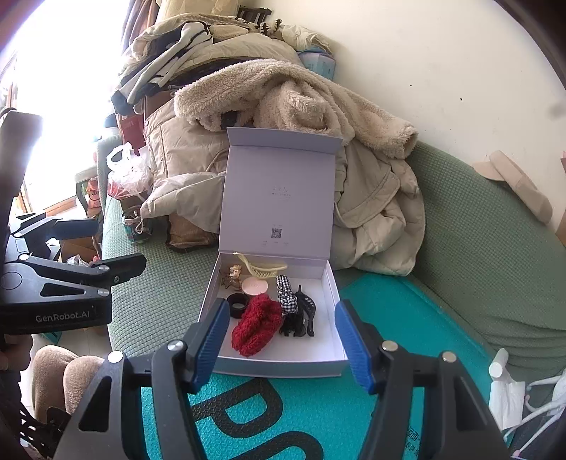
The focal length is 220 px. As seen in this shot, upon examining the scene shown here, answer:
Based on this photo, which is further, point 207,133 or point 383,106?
point 383,106

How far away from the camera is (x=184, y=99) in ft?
1.15

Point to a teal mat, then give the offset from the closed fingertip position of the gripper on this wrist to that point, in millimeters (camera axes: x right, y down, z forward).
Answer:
[389, 318], offset (226, 119, 268)

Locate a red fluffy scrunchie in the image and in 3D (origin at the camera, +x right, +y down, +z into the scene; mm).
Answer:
(256, 324), at (-36, 115, 297)

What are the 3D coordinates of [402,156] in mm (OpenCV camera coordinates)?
(294, -213, 436)

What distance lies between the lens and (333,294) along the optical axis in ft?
1.26

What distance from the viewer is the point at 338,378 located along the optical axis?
0.29 metres

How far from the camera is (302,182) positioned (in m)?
0.43

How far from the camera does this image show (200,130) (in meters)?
0.44

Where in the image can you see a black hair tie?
(237, 305)

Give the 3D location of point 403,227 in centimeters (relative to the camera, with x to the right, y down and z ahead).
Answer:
(29.2, -4.1, 46.1)

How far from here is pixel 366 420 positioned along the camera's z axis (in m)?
0.23

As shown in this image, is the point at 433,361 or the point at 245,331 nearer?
the point at 433,361

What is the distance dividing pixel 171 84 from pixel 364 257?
0.76m

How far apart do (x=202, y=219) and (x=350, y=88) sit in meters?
0.74

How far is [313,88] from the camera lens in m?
0.40

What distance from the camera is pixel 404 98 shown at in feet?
1.67

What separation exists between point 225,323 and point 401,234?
51.6 centimetres

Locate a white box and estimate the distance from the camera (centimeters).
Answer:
(330, 283), 40.9 centimeters

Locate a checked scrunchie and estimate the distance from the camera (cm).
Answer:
(286, 293), 37.7 cm

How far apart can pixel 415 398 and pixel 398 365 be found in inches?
13.82

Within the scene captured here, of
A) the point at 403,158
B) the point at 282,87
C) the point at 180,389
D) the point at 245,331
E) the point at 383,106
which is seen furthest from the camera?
the point at 383,106
